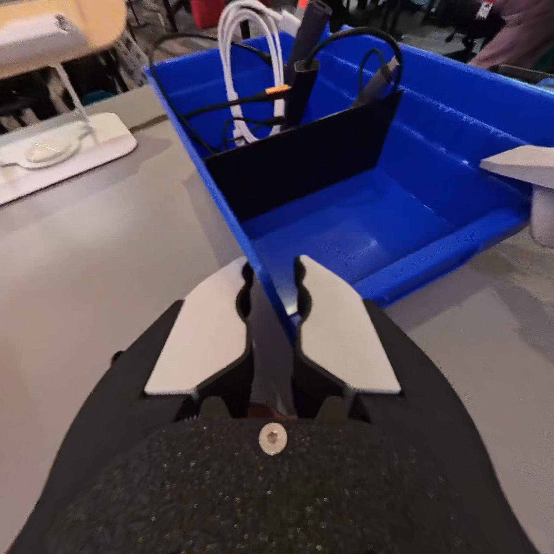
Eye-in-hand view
How far does the grey table at pixel x=90, y=269 lie from the point of view of this shot?

23.1 cm

Depth of pixel x=138, y=17 from the viewer?

386.8 cm

Tell me the distance from the viewpoint to the black divider at pixel x=299, y=168.

22.0 cm

depth from camera for the blue plastic bin at pixel x=449, y=144

19.7 cm

How far away from the viewer does the white flat stand at pixel x=75, y=150 sit?

34.5 cm

If I drew a straight line from pixel x=224, y=196 to pixel x=260, y=415, how long would it be?

17.4 cm

Find the distance between pixel x=260, y=415 and the camera.

15.2 cm

